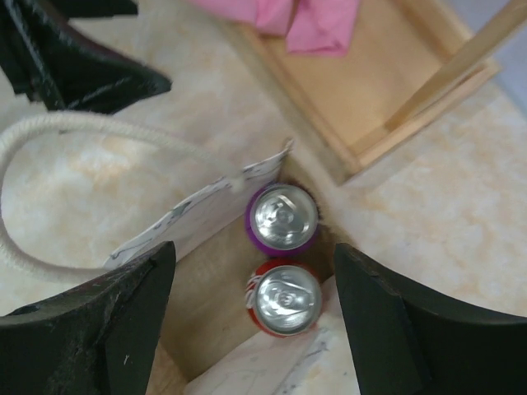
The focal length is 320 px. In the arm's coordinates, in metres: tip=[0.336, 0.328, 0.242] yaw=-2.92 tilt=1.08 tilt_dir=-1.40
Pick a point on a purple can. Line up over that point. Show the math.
Purple can: pixel (282, 216)
Going straight down, the gripper lands at: (241, 257)
Gap right in the picture ≈ 0.031 m
Gap up in the picture ≈ 0.030 m
Picture right, in the arm's axes = (cos(yaw), sin(yaw)) = (cos(-2.92), sin(-2.92)) = (-0.976, -0.220)
Picture up, in the arm's axes = (-sin(yaw), cos(yaw)) = (0.220, -0.976)
Move = gap right · picture right + gap up · picture up = 0.031 · (-0.976, -0.220) + 0.030 · (0.220, -0.976) = (-0.024, -0.036) m
Target = tip + move = (0.336, 0.328) + (-0.024, -0.036) = (0.312, 0.292) m
Length of the move = √((-0.024)² + (-0.036)²) = 0.043 m
Lined up before the move (within 0.02 m)? 0.043 ≥ 0.02, so no
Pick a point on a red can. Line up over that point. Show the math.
Red can: pixel (286, 300)
Going straight down, the gripper lands at: (241, 257)
Gap right in the picture ≈ 0.033 m
Gap up in the picture ≈ -0.037 m
Picture right, in the arm's axes = (cos(yaw), sin(yaw)) = (cos(-2.92), sin(-2.92)) = (-0.976, -0.220)
Picture up, in the arm's axes = (-sin(yaw), cos(yaw)) = (0.220, -0.976)
Move = gap right · picture right + gap up · picture up = 0.033 · (-0.976, -0.220) + (-0.037) · (0.220, -0.976) = (-0.040, 0.029) m
Target = tip + move = (0.336, 0.328) + (-0.040, 0.029) = (0.296, 0.357) m
Length of the move = √((-0.040)² + 0.029²) = 0.049 m
Lined up before the move (within 0.02 m)? 0.049 ≥ 0.02, so no
